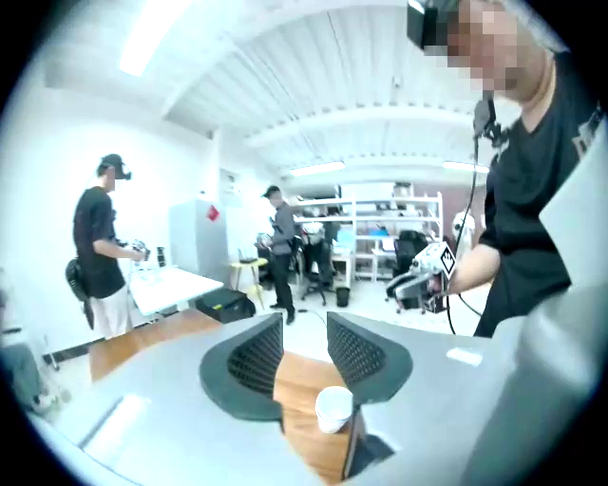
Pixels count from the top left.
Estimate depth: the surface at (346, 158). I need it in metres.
3.16 m
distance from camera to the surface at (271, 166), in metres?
3.51 m
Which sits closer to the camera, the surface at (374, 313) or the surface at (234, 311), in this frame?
The surface at (234, 311)
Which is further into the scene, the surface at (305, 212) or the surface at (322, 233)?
The surface at (305, 212)
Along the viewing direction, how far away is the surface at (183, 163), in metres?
1.51 m
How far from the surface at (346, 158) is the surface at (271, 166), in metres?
1.94 m
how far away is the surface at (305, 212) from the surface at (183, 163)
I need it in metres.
3.07 m
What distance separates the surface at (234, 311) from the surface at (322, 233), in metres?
1.54 m
